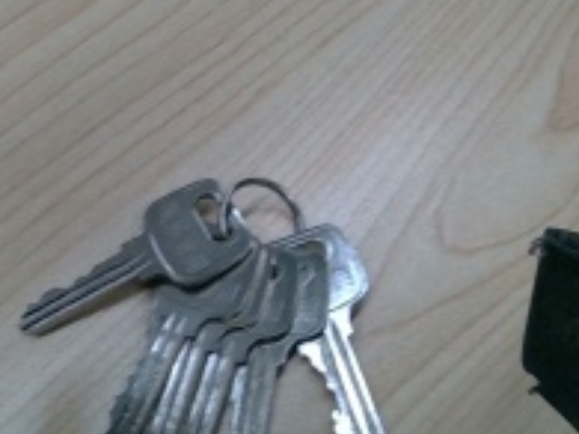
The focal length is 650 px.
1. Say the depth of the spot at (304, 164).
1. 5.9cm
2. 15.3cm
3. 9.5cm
2
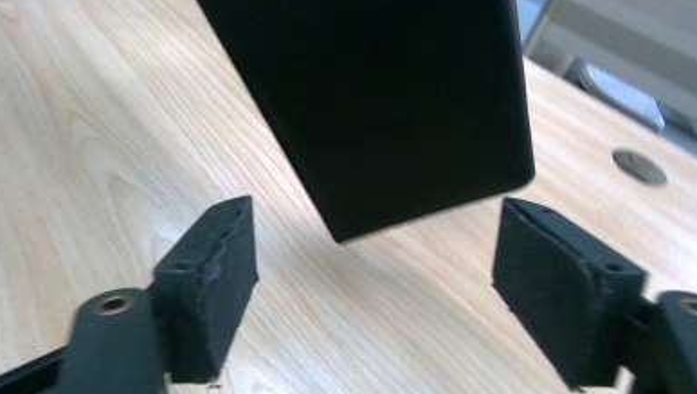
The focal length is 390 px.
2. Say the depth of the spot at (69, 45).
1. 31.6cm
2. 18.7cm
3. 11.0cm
1
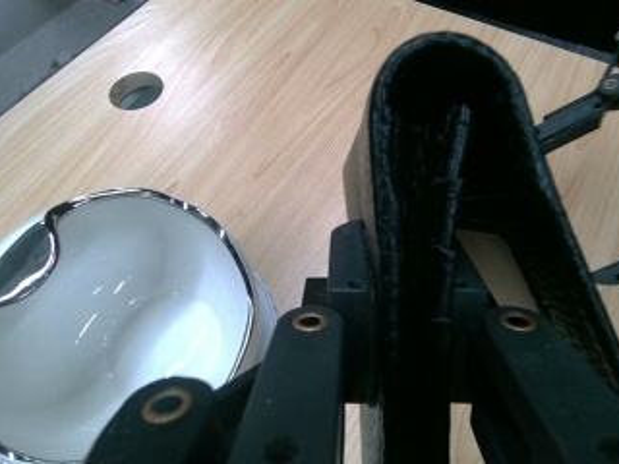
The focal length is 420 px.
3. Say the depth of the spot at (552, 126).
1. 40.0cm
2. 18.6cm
2
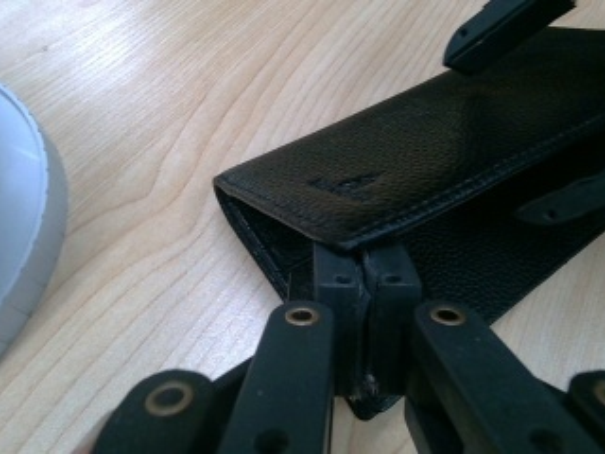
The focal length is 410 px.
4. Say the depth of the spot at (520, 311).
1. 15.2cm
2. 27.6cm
1
